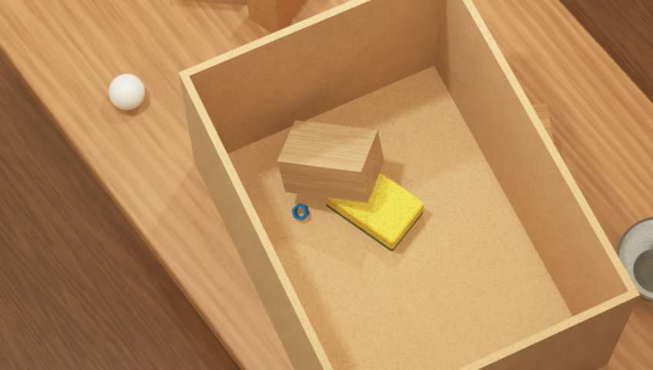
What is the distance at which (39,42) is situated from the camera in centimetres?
203.6

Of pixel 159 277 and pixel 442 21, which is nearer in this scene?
pixel 442 21

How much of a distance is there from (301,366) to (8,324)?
3.533 ft

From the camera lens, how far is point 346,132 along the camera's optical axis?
1.91 m

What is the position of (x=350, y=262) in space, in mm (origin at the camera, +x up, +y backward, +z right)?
(-83, -1926, 26)

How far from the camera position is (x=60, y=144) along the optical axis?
9.512ft

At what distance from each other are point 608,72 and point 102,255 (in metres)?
1.08

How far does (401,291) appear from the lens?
191.3 centimetres

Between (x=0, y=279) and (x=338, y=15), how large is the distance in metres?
1.18

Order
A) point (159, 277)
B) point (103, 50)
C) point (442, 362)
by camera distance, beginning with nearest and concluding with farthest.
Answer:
point (442, 362) → point (103, 50) → point (159, 277)

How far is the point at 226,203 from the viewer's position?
1852 mm

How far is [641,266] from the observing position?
1.92 metres

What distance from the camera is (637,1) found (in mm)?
3000

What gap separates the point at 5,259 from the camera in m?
2.82

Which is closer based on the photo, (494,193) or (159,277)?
(494,193)

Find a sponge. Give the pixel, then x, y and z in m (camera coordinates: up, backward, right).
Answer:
[382,212], at (-0.029, -1.919, 0.060)

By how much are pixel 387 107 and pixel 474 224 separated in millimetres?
169

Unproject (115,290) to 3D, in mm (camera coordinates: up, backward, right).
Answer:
(-165, -2801, -330)

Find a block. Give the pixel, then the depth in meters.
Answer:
(331, 161), 1.880 meters
